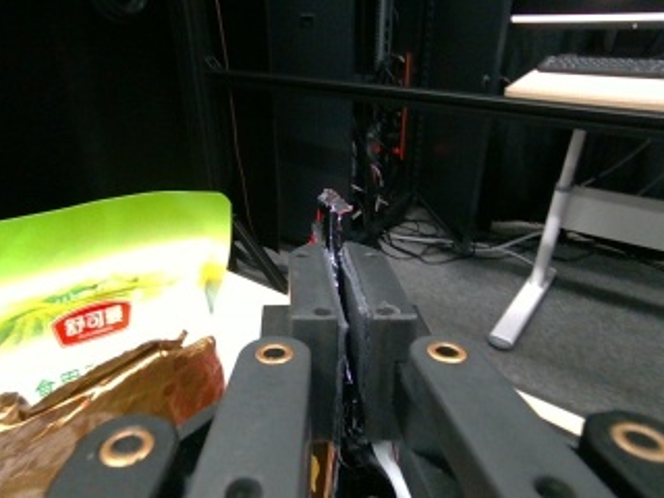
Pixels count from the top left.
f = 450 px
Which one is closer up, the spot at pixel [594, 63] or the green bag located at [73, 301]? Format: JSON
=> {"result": "green bag located at [73, 301]"}
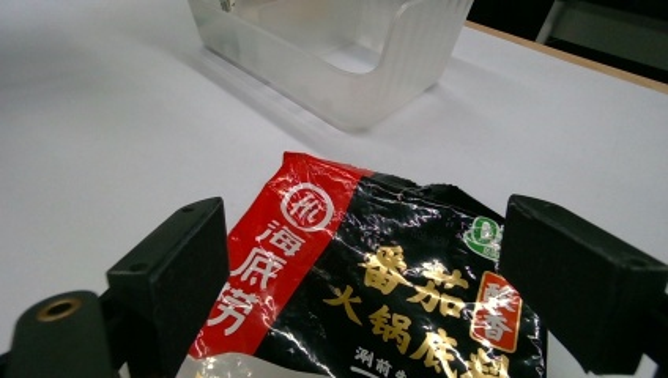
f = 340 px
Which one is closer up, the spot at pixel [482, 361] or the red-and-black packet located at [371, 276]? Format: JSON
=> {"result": "spot at pixel [482, 361]"}
